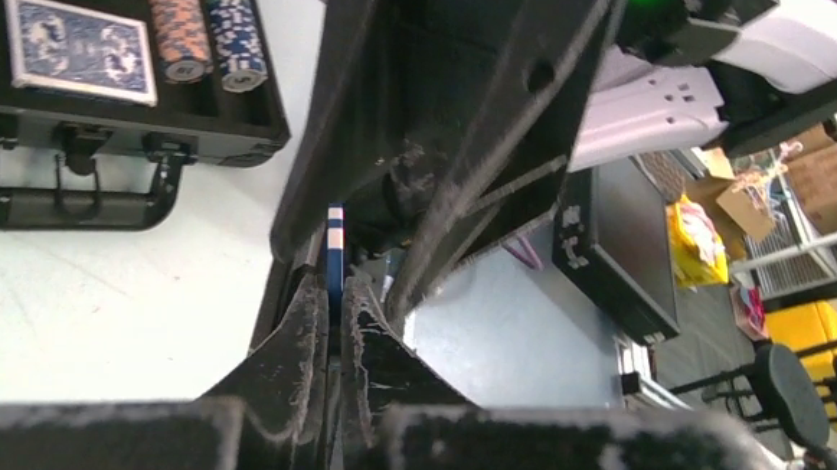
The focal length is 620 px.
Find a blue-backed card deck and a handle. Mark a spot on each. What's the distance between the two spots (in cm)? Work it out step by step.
Blue-backed card deck: at (78, 49), depth ≈ 40.2 cm
Handle: at (6, 208), depth ≈ 37.2 cm
Gap in the image plane ≈ 10.8 cm
Depth gap = 40.2 − 37.2 = 3.0 cm
Total distance = √(gap in the image plane² + depth gap²) = √(10.8² + 3.0²) = 11.2 cm
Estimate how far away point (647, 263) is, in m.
0.841
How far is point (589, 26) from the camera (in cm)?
16.6
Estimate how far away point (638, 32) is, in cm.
27.6
